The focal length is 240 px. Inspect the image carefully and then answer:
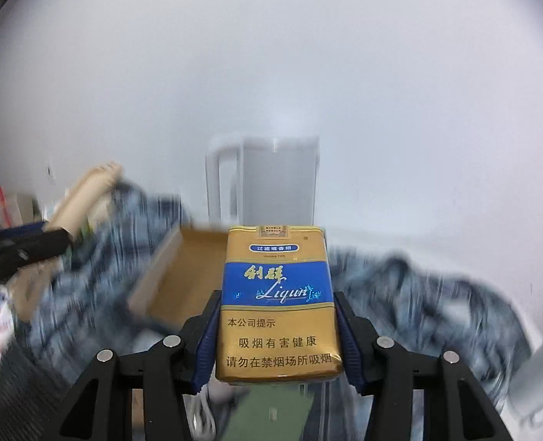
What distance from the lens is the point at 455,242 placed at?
18.26 inches

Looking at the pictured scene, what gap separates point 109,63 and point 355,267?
768mm

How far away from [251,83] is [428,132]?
37.2cm

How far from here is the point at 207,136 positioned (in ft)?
1.604

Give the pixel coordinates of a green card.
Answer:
(269, 429)

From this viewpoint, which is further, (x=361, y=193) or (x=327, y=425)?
(x=361, y=193)

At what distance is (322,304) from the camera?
10.1 cm

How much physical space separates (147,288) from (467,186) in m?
0.657

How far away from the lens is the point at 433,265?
1.372 feet

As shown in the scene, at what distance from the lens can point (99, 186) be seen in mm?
141

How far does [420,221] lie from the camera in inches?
18.44

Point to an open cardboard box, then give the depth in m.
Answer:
(184, 274), 0.355 m

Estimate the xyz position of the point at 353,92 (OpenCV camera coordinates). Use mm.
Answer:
(154, -248, 387)

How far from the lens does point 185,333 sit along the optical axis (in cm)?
8.0

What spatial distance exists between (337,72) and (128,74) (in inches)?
19.73

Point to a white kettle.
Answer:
(272, 178)

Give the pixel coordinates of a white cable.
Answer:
(203, 424)

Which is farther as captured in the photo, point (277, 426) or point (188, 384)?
point (277, 426)

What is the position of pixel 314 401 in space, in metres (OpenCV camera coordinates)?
(0.046, 0.192, 0.197)

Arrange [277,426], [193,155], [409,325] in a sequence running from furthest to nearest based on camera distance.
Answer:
[193,155] > [409,325] > [277,426]

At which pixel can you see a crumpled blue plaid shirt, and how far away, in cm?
(431, 305), 26.7 cm

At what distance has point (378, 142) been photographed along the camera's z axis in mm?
420

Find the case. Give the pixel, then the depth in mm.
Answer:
(83,193), 132 mm
